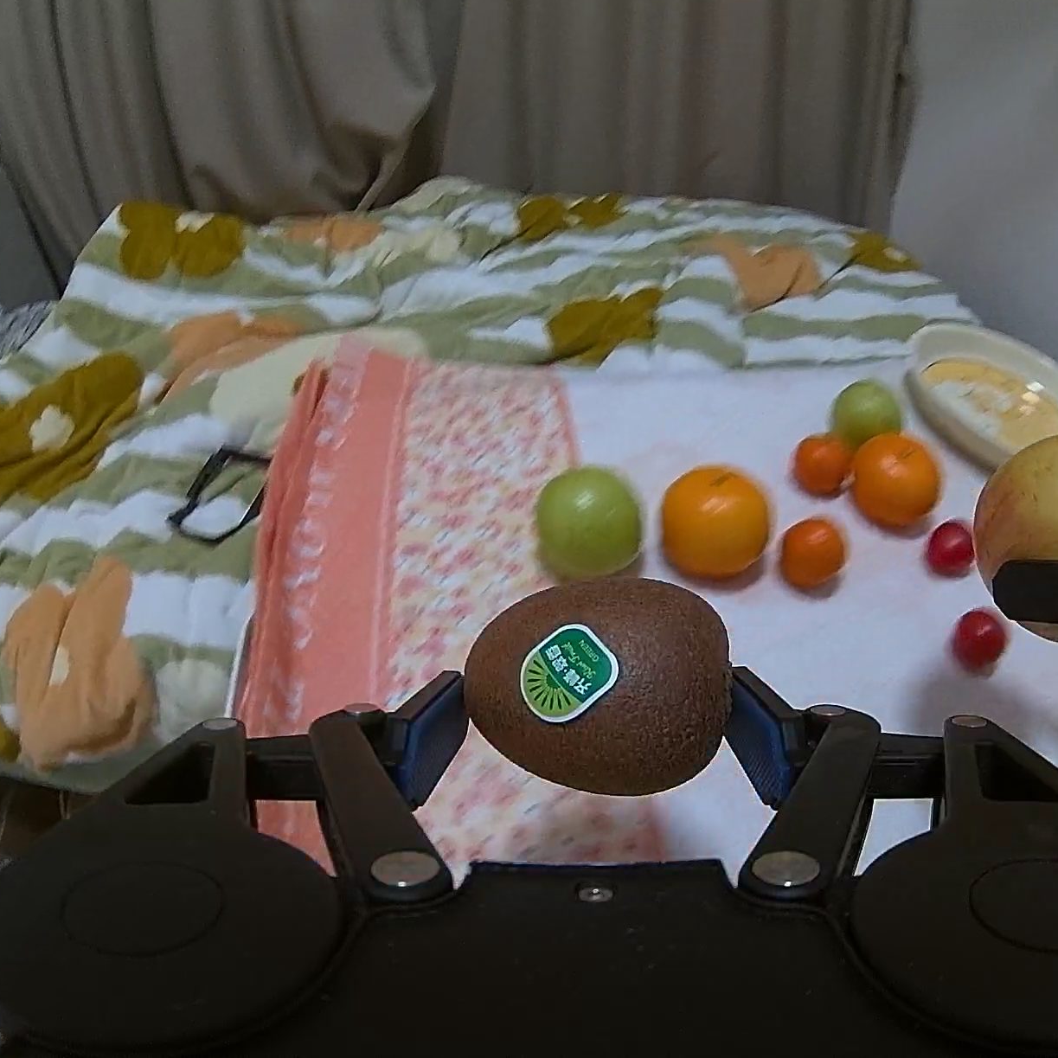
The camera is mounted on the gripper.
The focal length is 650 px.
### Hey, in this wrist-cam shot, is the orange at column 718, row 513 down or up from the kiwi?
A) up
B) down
A

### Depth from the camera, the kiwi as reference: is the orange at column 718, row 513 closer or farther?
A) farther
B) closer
A

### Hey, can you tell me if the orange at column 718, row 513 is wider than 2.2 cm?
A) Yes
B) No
A

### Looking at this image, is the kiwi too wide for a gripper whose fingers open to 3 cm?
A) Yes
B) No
A

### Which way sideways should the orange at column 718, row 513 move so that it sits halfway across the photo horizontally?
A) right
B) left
B

